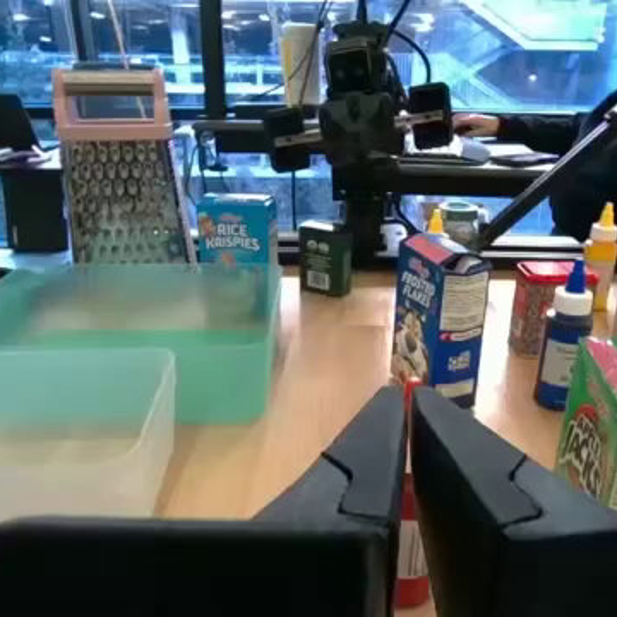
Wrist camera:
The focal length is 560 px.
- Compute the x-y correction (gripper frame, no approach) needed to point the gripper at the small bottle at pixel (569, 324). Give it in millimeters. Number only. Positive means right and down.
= 152, 93
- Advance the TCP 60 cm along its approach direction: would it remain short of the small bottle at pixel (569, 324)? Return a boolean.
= False
